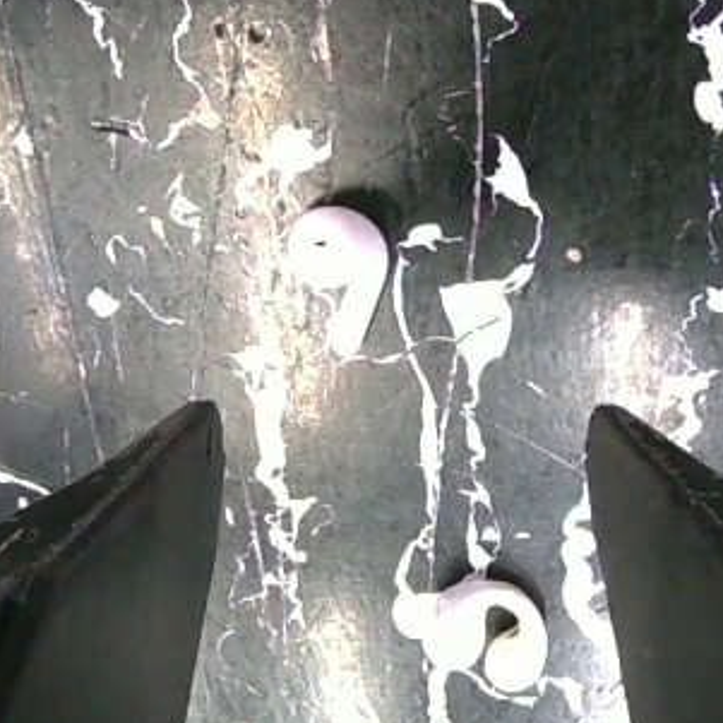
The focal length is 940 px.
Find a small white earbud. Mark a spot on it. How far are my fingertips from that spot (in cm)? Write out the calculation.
Where the fingertips would meet: pixel (396, 426), depth ~ 14.9 cm
Small white earbud: pixel (337, 251), depth ~ 17.7 cm
Forward = object depth - fingertip depth = 17.7 - 14.9 = 2.8 cm
Right of the fingertips ~ -1.1 cm
Down from the fingertips ~ -2.9 cm
Total distance = sqrt(forward**2 + right**2 + down**2) = sqrt(2.8**2 + (-1.1)**2 + (-2.9)**2) = 4.2 cm
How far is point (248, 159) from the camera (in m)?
0.181
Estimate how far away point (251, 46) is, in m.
0.172
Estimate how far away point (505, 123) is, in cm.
17.0
